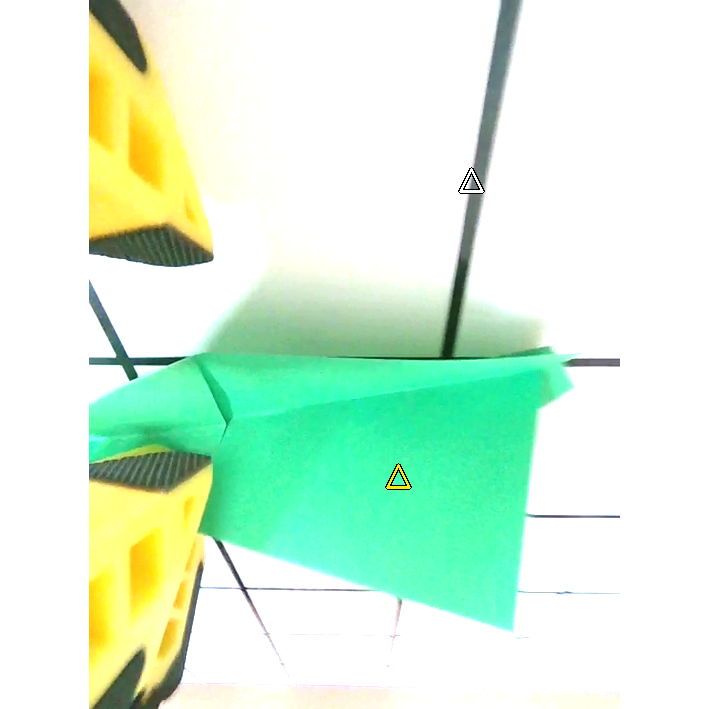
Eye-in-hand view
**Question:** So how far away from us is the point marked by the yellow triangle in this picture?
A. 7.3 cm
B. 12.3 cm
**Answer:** B. 12.3 cm

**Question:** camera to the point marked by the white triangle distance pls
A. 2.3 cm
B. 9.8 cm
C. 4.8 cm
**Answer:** B. 9.8 cm

